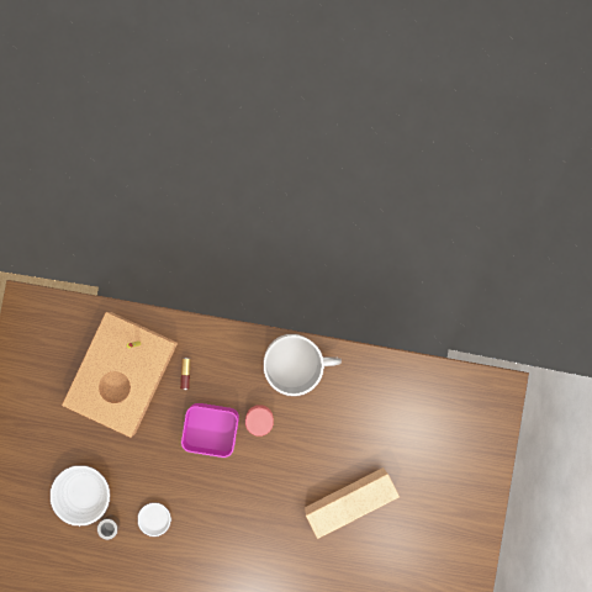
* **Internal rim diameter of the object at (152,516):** 0.050 m
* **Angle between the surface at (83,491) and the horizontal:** 0°
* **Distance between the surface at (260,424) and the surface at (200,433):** 0.106 m
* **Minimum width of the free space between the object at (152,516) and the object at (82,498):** 0.052 m
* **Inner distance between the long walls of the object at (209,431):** 0.069 m
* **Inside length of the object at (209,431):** 0.080 m
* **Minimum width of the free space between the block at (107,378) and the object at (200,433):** 0.064 m
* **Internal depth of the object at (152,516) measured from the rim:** 0.008 m
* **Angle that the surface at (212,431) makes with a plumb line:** 90°
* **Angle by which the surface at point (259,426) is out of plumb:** 90°
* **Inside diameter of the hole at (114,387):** 0.051 m
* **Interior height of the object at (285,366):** 0.074 m
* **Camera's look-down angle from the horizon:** 87°
